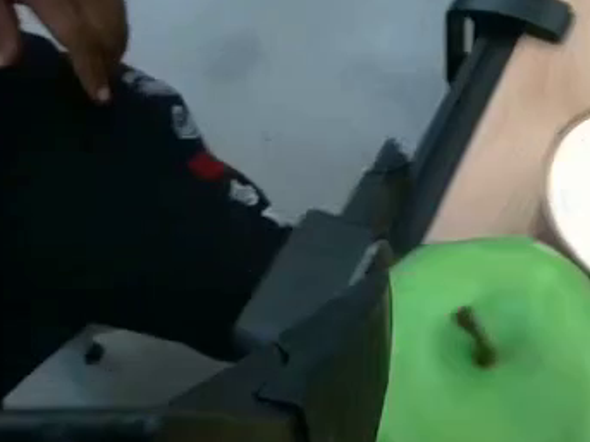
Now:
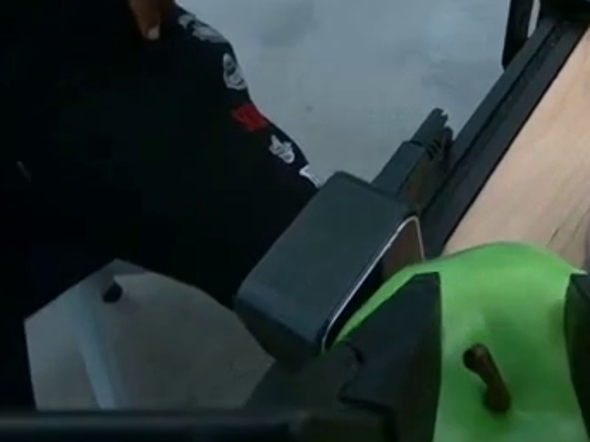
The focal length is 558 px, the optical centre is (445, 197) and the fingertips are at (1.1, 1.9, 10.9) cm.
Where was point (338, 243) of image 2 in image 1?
[318, 274]
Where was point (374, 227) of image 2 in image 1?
[348, 256]
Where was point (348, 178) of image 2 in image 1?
[319, 214]
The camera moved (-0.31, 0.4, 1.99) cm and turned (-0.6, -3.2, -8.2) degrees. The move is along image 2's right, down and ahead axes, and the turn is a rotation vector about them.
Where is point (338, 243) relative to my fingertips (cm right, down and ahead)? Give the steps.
Same point in image 1: (318, 274)
Lens distortion: small
Without the rotation = (318, 274) rotated by (0.6, 3.2, 8.2) degrees = (341, 251)
Disparity in y = 251 − 243 = 8 px, too small to triangulate
Depth ≈ 13.3 cm
Right of the camera = (x − centre x) × depth / focal length = (338 − 445) × 13.3 / 558 = -2.6 cm
Down from the camera = (y − centre y) × depth / focal length = (243 − 197) × 13.3 / 558 = 1.1 cm
From the fingertips = (right, down, depth) − fingertips = (-2.6, 1.1, 13.3) − (1.1, 1.9, 10.9) = (-3.7, -0.8, 2.4) cm
Would closing now pinch that exact spot? no
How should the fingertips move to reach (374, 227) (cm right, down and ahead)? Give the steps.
Same point in image 1: (348, 256)
Lens distortion: small
Without the rotation = (348, 256) rotated by (0.6, 3.2, 8.2) degrees = (373, 238)
Disparity in y = 238 − 227 = 11 px
Pixels from centre = 238 − 197 = 41 px
Depth = (focal length × move down − pixels from centre × move ahead) / disparity = (558 × 0.4 − 41 × 1.99) / 11 = (223.2 − 81.59) / 11 = 141.61 / 11 = 12.9 cm
Right of the camera = (x − centre x) × depth / focal length = (374 − 445) × 12.9 / 558 = -1.6 cm
Down from the camera = (y − centre y) × depth / focal length = (227 − 197) × 12.9 / 558 = 0.7 cm
From the fingertips = (right, down, depth) − fingertips = (-1.6, 0.7, 12.9) − (1.1, 1.9, 10.9) = (-2.7, -1.2, 2.0) cm
Would closing now pinch that exact spot? no
